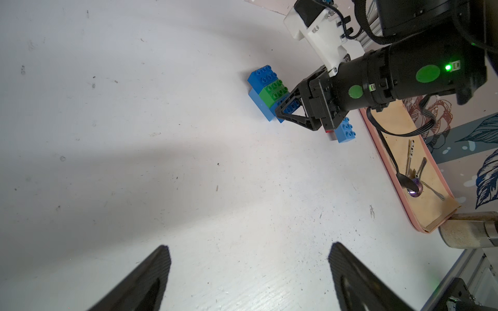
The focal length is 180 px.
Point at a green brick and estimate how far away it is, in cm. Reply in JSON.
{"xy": [275, 90], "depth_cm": 30.8}
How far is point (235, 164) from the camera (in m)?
0.268
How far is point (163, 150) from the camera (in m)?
0.230
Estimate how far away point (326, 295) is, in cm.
25.6
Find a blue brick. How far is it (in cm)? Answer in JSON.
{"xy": [261, 77], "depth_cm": 30.4}
